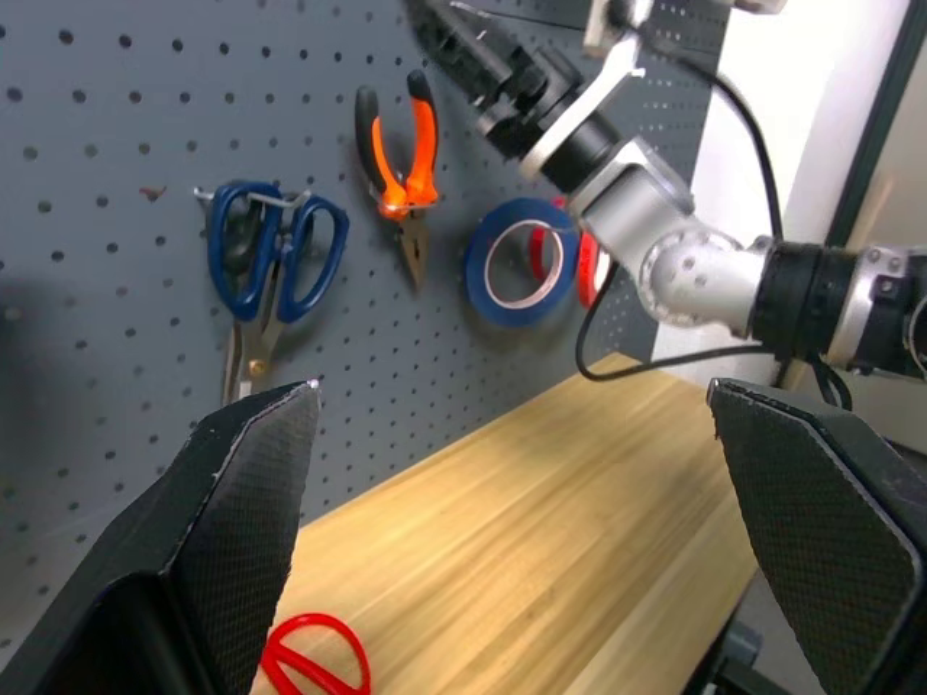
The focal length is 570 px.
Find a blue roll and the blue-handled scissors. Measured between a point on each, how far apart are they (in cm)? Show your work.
Blue roll: pixel (526, 210), depth ≈ 46.8 cm
Blue-handled scissors: pixel (255, 257), depth ≈ 31.2 cm
Offset across the image ≈ 18.0 cm
Depth offset = 46.8 − 31.2 = 15.6 cm
Total distance = √(offset across the image² + depth offset²) = √(18.0² + 15.6²) = 23.8 cm
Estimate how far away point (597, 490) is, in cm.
53.2
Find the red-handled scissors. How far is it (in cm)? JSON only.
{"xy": [278, 655], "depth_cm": 36.0}
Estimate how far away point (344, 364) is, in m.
0.43
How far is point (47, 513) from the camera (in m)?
0.31
